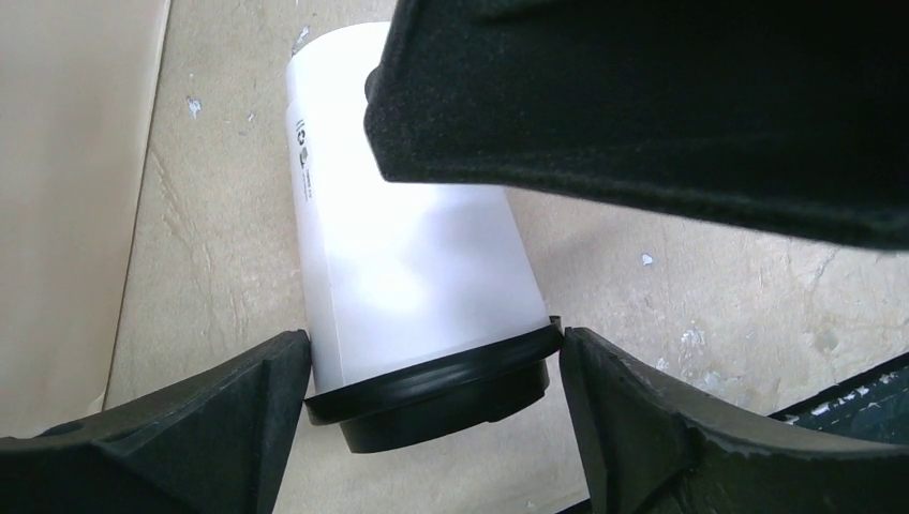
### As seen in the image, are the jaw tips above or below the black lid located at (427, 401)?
above

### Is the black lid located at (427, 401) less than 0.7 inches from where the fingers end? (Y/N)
N

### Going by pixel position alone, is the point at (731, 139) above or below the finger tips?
above

